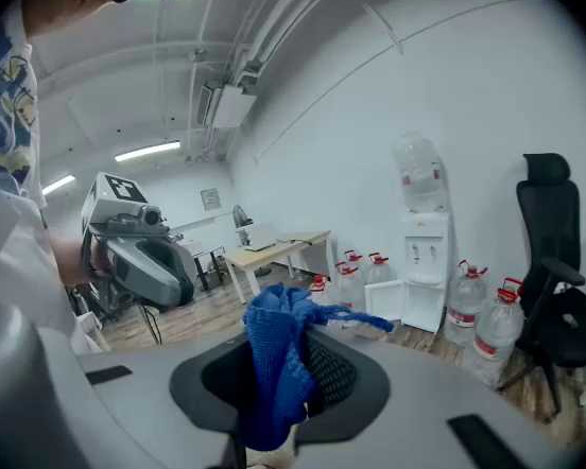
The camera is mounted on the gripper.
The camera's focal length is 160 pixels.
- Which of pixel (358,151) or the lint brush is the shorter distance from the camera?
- The camera can't see the lint brush from here.
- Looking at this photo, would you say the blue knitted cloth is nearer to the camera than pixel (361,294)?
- yep
